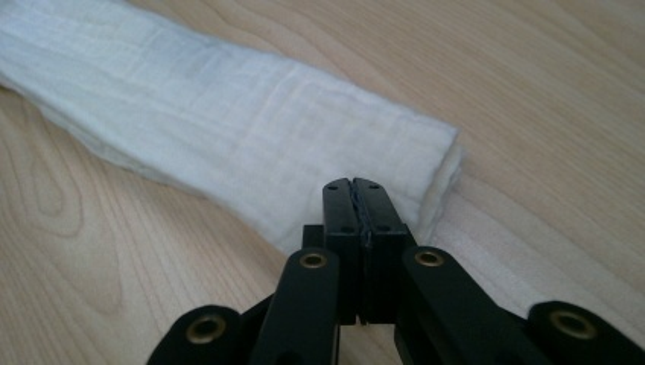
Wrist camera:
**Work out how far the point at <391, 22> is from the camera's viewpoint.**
~168 mm.

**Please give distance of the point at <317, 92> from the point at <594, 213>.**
~110 mm.

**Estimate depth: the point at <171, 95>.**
~139 mm.

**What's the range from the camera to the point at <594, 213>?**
~116 mm.

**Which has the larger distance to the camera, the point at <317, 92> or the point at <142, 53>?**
The point at <142, 53>.

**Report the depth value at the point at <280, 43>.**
~165 mm.

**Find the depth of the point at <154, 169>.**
~132 mm.

